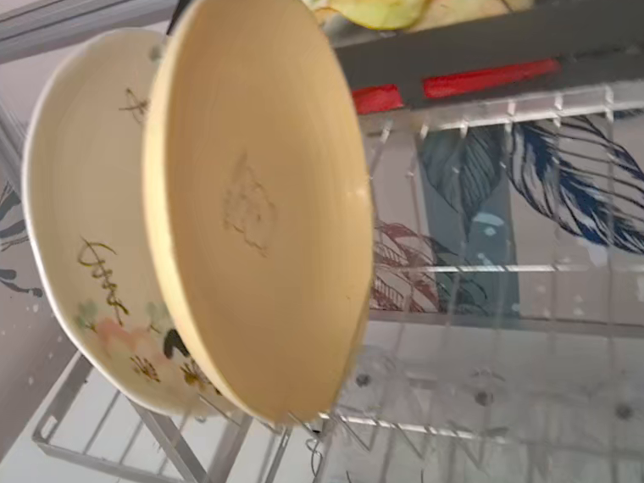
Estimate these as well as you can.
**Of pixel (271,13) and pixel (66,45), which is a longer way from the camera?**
Pixel (66,45)

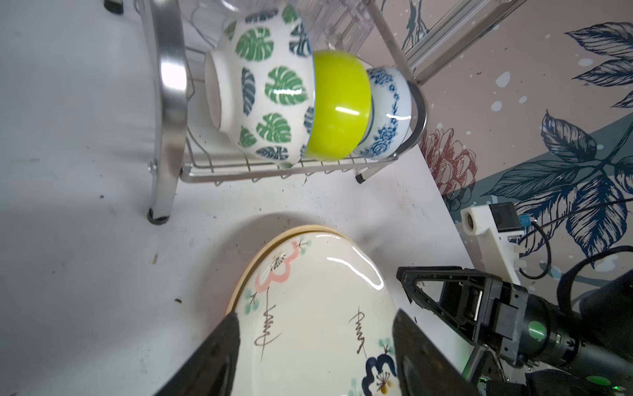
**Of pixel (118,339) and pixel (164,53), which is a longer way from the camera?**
Pixel (118,339)

